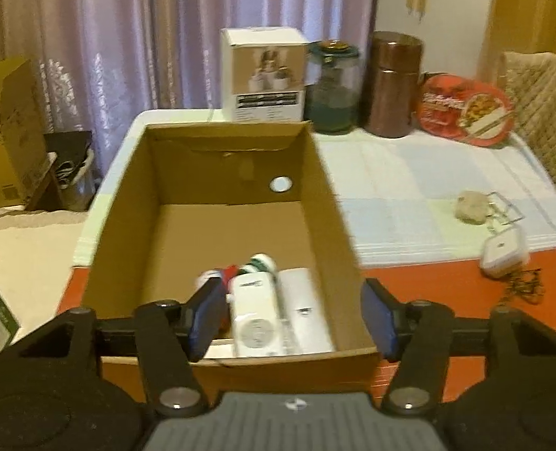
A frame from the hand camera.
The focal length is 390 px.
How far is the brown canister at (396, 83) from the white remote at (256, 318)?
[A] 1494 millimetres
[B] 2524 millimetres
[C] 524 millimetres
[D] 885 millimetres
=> C
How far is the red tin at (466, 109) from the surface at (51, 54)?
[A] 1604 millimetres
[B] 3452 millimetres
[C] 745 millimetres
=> A
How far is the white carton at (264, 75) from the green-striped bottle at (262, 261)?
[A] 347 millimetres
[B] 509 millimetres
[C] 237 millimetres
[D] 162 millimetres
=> A
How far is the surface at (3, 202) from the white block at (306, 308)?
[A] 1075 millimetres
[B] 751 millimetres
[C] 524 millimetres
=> A
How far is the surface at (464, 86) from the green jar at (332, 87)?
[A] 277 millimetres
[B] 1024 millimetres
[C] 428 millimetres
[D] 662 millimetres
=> A
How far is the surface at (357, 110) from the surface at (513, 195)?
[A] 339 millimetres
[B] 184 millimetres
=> A
